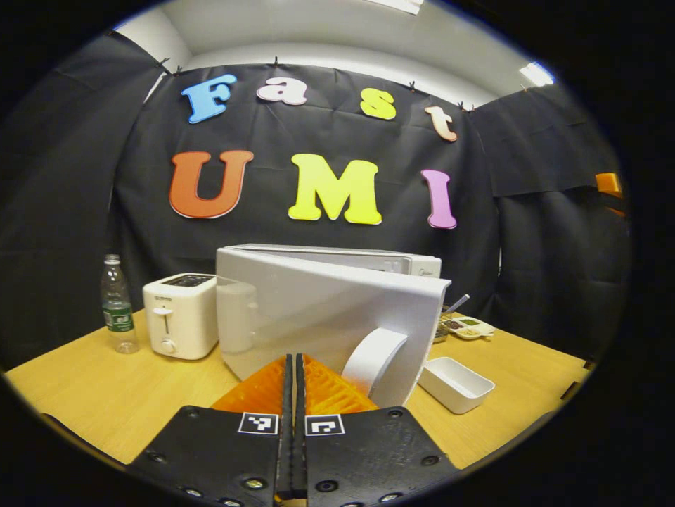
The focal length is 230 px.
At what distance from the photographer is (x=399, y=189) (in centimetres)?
83.7

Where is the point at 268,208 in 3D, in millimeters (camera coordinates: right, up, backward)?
(-225, 173, -700)

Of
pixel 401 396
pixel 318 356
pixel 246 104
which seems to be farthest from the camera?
pixel 246 104

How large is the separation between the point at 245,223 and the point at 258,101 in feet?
2.026

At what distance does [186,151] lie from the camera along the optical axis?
59.2cm

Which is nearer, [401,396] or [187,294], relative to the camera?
[401,396]

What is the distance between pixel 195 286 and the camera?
1.100 feet

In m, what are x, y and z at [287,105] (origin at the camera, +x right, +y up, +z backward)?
(-0.177, 0.700, -0.719)

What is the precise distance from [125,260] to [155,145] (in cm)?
49.6

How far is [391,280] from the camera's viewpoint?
0.435ft

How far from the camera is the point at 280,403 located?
7.9cm

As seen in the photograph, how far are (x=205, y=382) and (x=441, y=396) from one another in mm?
362

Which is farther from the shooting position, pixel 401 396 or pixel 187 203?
pixel 187 203

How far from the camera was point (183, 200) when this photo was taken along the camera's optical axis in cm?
59.0

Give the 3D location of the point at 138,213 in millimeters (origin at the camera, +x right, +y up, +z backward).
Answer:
(-655, 160, -508)

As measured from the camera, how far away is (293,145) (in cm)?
72.9

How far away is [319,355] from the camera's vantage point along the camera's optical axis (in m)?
0.154

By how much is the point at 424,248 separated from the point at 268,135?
77.4 cm

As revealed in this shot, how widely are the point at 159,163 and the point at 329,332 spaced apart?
2.770 feet

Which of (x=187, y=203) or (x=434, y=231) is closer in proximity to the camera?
(x=187, y=203)

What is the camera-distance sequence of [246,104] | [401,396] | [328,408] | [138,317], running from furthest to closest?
[246,104], [138,317], [401,396], [328,408]

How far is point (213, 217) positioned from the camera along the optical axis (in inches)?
24.98
